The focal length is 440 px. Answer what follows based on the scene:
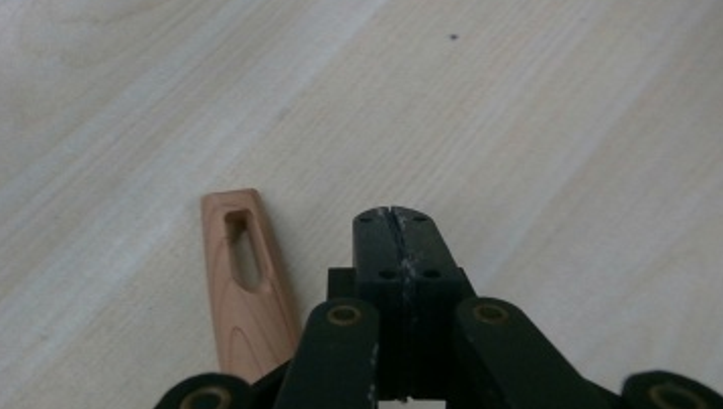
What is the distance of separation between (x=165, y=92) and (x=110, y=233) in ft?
0.149

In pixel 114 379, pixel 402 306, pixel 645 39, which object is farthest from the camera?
pixel 645 39

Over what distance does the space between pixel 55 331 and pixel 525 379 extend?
0.414 ft

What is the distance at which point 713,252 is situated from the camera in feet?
0.476

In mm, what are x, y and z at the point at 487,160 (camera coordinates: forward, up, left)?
(141, 14, -40)

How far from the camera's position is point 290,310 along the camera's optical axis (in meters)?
0.123

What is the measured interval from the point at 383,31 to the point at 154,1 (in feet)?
0.238

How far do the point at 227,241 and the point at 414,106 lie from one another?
71 mm

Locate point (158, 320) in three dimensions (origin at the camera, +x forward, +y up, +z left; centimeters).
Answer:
(12.5, -3.4, 5.8)

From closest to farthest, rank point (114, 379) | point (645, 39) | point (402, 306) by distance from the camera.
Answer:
point (402, 306) → point (114, 379) → point (645, 39)

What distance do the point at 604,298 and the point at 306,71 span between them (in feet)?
0.388

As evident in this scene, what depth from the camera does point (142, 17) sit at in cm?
13.6

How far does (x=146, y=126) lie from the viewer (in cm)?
13.2

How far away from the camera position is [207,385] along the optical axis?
0.189 ft

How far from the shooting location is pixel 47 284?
4.83 inches

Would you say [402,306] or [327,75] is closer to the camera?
[402,306]

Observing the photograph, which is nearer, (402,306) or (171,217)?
(402,306)

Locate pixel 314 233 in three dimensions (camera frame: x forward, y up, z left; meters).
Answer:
(0.133, -0.009, 0.014)

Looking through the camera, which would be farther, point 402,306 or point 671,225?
point 671,225

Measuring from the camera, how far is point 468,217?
5.44 inches

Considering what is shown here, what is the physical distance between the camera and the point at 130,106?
132 millimetres

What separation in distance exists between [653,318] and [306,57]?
13.8 cm

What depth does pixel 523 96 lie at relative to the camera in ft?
0.478
